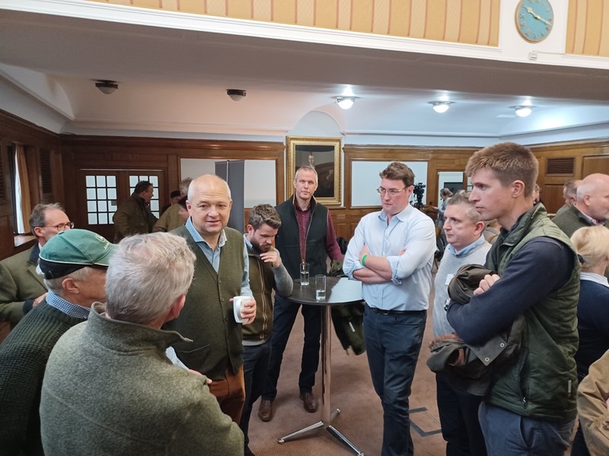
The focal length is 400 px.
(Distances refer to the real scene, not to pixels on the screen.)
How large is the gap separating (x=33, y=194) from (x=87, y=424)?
4.99 m

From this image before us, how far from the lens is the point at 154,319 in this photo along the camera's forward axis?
3.34ft

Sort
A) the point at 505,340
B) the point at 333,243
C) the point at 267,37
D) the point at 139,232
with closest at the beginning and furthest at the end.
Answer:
the point at 505,340
the point at 267,37
the point at 333,243
the point at 139,232

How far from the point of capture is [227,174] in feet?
17.7

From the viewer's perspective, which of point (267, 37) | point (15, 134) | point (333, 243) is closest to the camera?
point (267, 37)

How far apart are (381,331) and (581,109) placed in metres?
7.77

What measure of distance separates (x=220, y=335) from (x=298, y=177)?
158 centimetres

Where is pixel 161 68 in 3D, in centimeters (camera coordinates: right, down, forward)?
(-126, -141, 350)

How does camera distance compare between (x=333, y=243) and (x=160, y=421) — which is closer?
(x=160, y=421)

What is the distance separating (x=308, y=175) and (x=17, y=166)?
3.71m

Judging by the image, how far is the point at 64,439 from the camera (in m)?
0.91

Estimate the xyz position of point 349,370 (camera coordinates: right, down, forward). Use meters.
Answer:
(0.41, 1.31, 3.65)

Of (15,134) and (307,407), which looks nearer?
(307,407)

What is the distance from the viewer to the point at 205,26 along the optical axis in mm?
2471

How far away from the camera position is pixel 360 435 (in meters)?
2.69

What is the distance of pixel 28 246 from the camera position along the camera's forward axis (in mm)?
4164

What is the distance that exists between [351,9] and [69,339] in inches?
106

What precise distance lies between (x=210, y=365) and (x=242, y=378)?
25 cm

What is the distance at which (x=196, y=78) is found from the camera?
3994mm

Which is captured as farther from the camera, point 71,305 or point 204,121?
point 204,121

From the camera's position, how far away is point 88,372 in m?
0.89

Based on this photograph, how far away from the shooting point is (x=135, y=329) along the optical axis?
93 cm

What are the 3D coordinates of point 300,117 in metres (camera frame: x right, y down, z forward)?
(-0.07, -1.97, 7.04)
